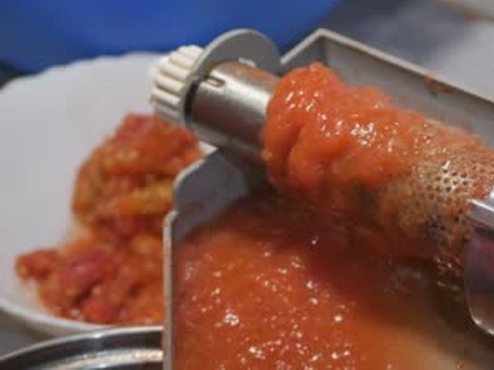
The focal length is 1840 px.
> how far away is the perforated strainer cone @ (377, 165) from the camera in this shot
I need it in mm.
Close to 809 millimeters.
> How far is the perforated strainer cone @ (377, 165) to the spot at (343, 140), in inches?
Best guess: 0.8 inches.
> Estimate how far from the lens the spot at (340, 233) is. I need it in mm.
Roughly 870 millimeters from the viewpoint.
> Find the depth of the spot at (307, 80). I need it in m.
Roughly 0.832 meters from the viewpoint.
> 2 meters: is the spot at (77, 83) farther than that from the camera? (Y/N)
N.
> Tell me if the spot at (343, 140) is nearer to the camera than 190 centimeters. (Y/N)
Y.
